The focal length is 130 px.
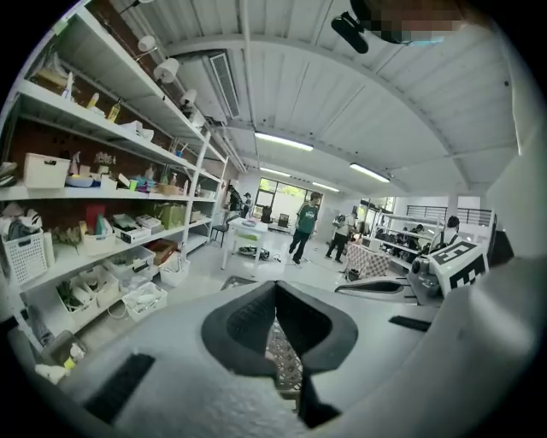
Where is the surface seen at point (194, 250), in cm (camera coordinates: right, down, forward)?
(-144.8, 59.7, 216.5)

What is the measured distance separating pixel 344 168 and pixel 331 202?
5.487 feet

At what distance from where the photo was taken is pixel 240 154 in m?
4.283

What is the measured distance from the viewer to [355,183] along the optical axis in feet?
13.830

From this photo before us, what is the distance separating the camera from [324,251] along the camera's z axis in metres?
4.122

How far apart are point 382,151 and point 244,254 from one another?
3.644m

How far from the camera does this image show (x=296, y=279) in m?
2.139

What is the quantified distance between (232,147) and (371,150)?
3.341 m

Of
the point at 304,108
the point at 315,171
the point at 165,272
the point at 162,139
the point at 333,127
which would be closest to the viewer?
the point at 165,272

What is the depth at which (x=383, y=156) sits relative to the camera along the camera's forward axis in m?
2.139

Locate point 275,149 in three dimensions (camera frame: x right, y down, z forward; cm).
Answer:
(10.1, -203.0, 353.4)

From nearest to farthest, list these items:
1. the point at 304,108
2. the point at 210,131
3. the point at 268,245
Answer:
1. the point at 304,108
2. the point at 210,131
3. the point at 268,245

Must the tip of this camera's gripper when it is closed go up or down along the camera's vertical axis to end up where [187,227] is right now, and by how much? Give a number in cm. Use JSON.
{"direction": "down", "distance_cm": 8.7}

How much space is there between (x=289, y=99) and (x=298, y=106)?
0.652 feet

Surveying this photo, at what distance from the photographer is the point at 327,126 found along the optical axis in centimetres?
195.3

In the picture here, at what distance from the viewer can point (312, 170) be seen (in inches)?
171.10

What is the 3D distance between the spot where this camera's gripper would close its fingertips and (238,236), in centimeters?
189.5

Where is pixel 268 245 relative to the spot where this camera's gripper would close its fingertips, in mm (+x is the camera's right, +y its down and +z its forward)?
(-107, 725, 3578)

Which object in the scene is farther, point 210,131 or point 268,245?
point 268,245

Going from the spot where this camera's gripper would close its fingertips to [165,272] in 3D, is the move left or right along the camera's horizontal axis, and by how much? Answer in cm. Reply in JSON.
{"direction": "left", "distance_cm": 117.8}

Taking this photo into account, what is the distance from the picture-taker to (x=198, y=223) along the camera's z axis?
2.007 metres

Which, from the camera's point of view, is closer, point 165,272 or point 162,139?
point 165,272

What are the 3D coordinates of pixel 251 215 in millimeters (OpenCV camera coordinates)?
(-810, -123, 5052)

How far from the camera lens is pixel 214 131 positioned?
2343mm

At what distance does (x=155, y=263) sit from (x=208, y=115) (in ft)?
8.223

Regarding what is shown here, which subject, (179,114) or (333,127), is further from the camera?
(333,127)

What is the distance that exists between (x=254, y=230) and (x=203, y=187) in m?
1.632
